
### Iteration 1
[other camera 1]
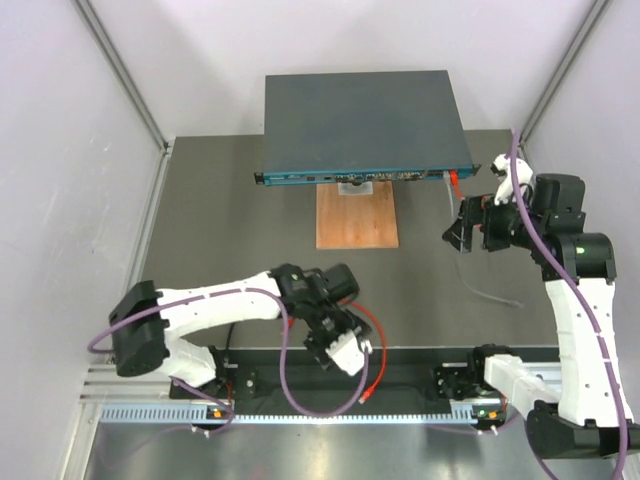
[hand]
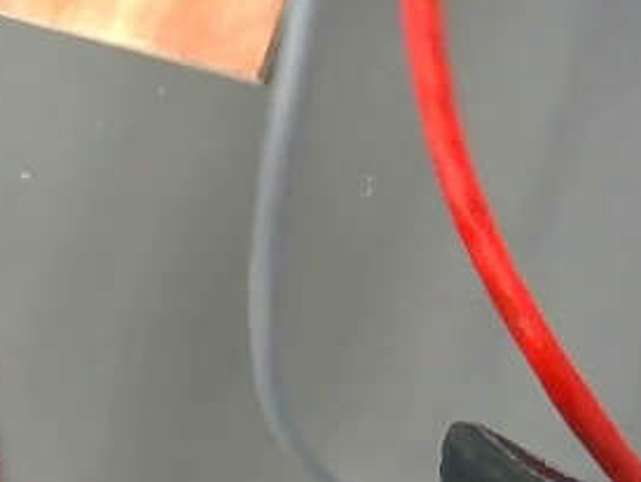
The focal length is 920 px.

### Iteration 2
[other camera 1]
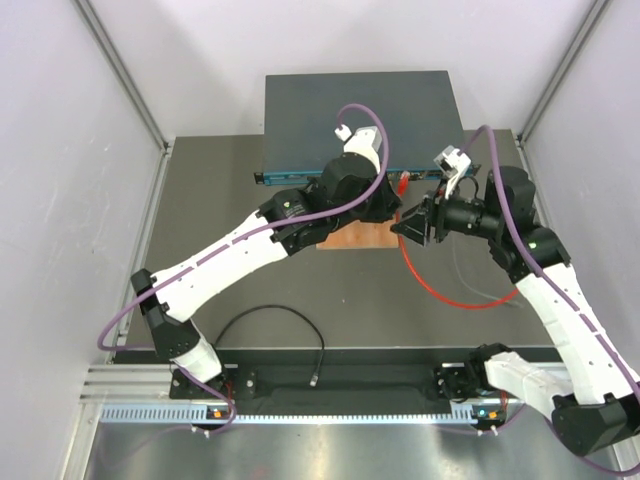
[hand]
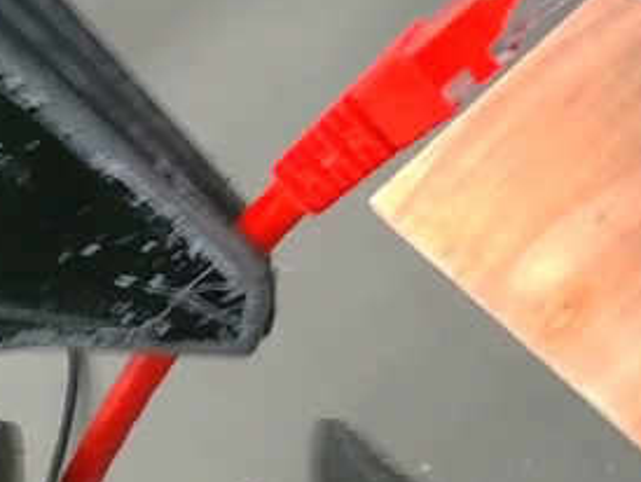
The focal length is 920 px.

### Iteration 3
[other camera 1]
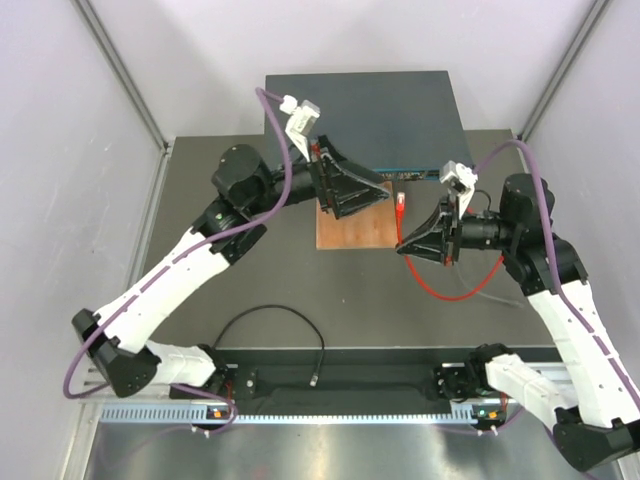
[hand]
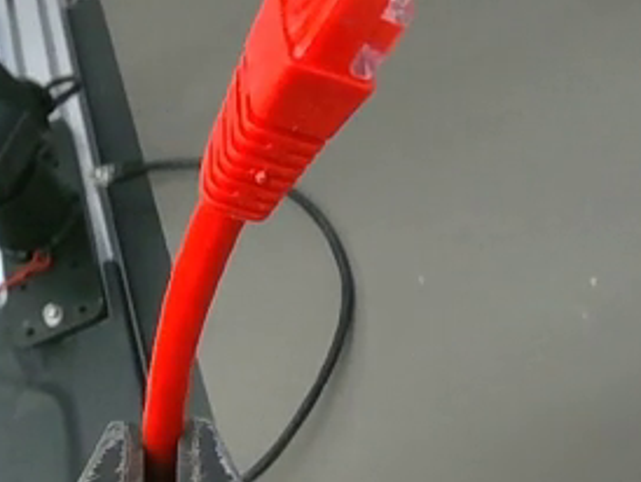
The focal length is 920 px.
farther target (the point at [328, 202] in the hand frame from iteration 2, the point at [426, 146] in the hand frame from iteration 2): The point at [426, 146] in the hand frame from iteration 2
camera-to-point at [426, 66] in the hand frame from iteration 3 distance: 25.2 in
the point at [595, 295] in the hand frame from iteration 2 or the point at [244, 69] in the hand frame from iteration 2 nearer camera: The point at [595, 295] in the hand frame from iteration 2
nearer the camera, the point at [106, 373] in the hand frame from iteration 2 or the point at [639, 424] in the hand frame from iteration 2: The point at [639, 424] in the hand frame from iteration 2
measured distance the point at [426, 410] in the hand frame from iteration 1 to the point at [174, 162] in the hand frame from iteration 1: 6.5 in
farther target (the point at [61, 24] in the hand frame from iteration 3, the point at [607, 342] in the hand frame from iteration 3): The point at [61, 24] in the hand frame from iteration 3
